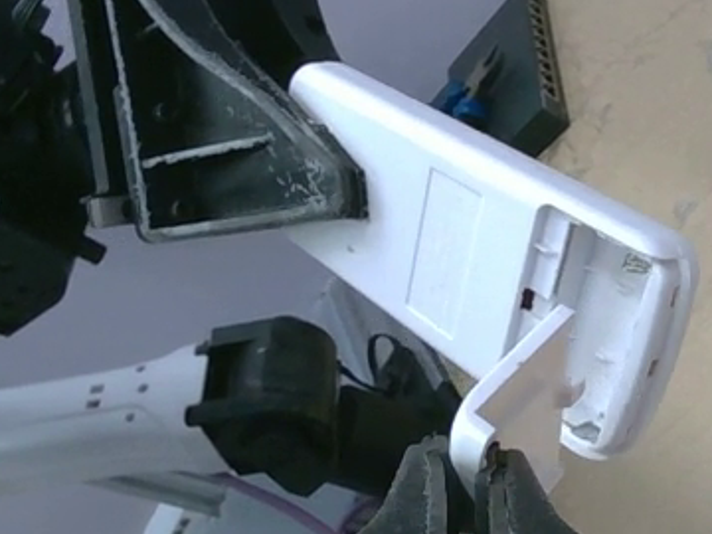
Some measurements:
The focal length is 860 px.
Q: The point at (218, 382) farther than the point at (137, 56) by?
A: about 23.0 centimeters
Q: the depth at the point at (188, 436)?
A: about 49.4 centimeters
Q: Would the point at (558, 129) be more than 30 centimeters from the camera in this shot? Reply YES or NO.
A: YES
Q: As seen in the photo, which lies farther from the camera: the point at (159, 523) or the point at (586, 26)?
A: the point at (159, 523)
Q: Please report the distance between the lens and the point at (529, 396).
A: about 14.8 centimeters
